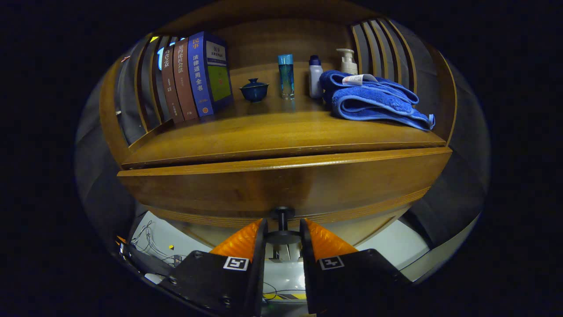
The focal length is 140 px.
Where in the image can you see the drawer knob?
[283,215]

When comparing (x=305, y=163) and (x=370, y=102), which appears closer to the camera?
(x=305, y=163)

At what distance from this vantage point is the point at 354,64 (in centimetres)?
24.8

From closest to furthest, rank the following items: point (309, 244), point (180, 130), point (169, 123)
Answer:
point (309, 244)
point (180, 130)
point (169, 123)

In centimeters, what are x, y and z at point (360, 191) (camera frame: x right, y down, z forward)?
(7.3, 2.9, 12.2)

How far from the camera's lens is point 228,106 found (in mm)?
315

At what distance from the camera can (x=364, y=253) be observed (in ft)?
0.193

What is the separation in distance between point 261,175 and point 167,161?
4.30 inches

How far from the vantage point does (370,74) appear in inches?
10.26

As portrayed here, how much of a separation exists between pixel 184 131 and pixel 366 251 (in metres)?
0.275

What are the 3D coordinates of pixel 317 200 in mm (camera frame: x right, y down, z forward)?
(30, 37, 125)

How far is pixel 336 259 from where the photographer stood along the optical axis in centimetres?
6.0

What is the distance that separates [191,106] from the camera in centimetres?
24.5

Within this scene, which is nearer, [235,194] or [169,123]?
[235,194]

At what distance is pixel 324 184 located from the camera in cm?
11.3

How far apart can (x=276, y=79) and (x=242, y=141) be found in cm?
34.9

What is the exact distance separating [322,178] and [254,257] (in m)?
0.082

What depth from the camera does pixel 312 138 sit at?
12.5 cm

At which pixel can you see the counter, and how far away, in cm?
[273, 132], 14.3 cm
